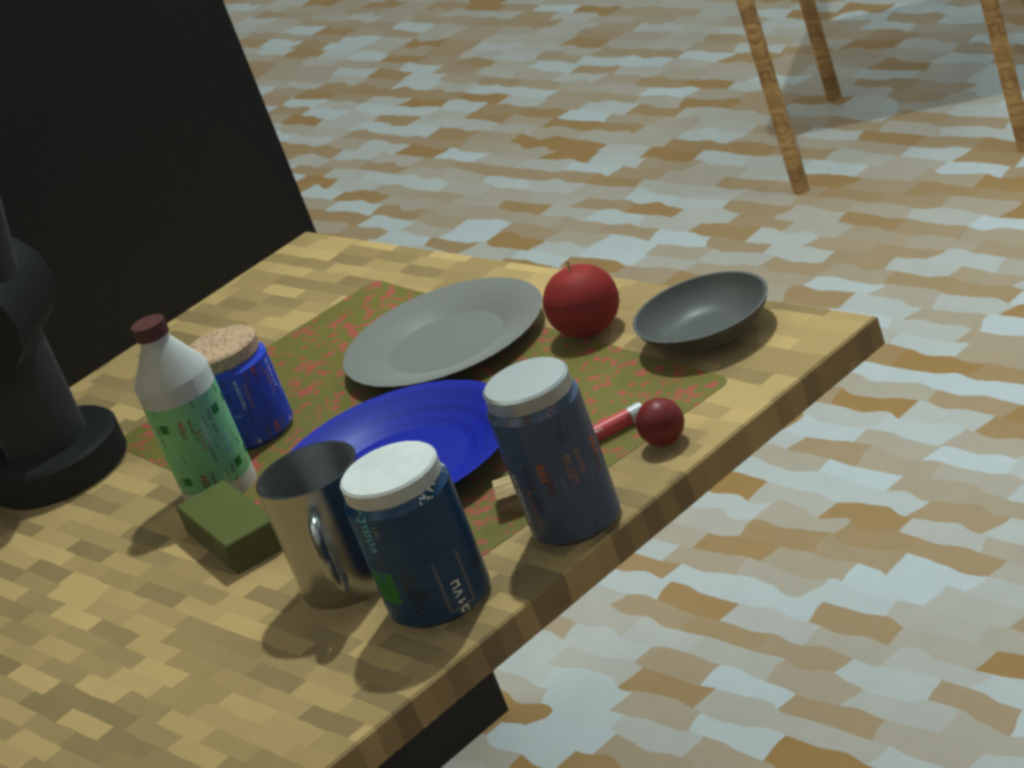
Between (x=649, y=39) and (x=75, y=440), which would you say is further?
(x=649, y=39)

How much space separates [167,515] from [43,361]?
20.6 cm

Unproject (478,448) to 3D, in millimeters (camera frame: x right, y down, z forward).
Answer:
(-28, 55, 2001)

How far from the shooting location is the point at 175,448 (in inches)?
81.24

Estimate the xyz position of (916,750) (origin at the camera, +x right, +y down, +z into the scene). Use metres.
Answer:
(0.443, 0.401, 2.581)

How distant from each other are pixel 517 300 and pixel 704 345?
276mm

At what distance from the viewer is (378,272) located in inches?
95.95

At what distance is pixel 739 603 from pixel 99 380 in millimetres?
921

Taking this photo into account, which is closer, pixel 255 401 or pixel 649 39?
pixel 255 401

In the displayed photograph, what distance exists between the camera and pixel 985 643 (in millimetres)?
2709

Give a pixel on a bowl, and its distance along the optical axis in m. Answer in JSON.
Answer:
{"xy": [701, 311], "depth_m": 2.098}

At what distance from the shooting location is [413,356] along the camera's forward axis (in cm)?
221.8

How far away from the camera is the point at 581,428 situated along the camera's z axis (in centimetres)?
179.5

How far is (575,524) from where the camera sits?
1.814 m

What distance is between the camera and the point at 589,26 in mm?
5086

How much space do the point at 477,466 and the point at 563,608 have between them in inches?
7.37

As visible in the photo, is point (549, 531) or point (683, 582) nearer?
point (549, 531)

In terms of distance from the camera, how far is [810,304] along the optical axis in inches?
141.65
